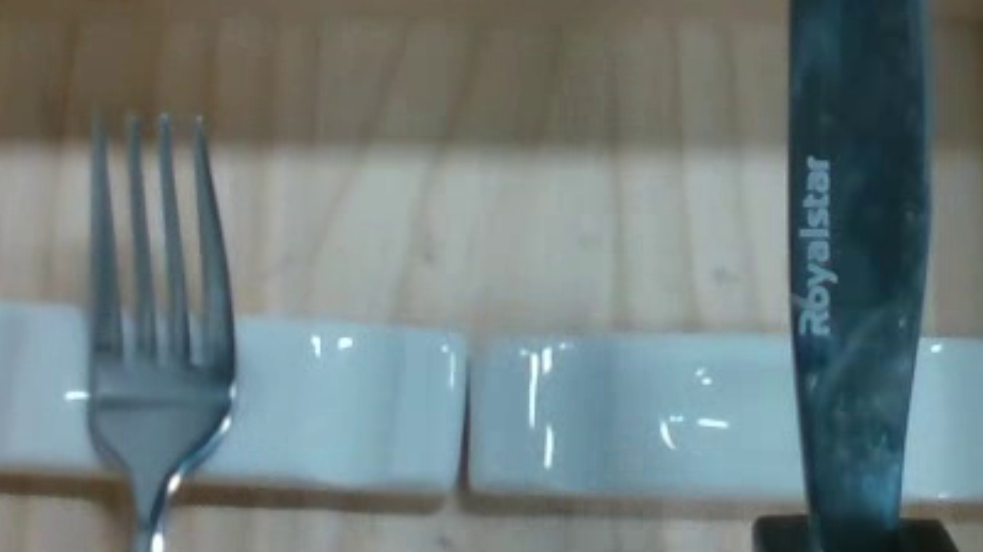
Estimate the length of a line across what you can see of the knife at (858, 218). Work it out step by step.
Real size ≈ 1.6 cm
Edges: (789, 218), (930, 218)
Size in pixels = 930 − 789 = 141 px
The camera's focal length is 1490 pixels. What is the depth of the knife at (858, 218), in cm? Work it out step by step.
Depth = focal length × real size / size in pixels = 1490 × 1.6 / 141 = 16.9 cm
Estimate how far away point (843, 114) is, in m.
0.173
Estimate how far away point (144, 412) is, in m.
0.289
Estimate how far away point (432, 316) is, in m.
0.311
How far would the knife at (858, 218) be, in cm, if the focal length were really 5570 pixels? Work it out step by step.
Depth = focal length × real size / size in pixels = 5570 × 1.6 / 141 = 63.2 cm
